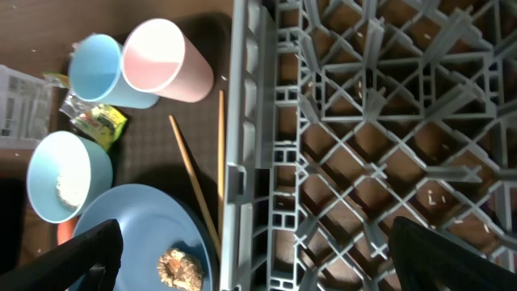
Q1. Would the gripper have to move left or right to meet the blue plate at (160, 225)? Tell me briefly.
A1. Left for the blue plate at (160, 225).

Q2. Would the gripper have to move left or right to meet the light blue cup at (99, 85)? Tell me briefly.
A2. Left for the light blue cup at (99, 85).

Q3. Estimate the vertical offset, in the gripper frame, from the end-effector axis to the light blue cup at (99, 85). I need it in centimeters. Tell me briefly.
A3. Looks like 0.6 cm up.

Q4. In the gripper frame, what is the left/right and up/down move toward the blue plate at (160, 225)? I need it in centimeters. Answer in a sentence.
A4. It's 12.3 cm left and 16.2 cm down in the gripper's frame.

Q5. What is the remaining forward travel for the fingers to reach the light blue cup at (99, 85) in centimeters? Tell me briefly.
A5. Roughly 24.0 cm.

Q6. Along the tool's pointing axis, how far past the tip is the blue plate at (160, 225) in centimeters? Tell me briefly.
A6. Estimated 18.7 cm.

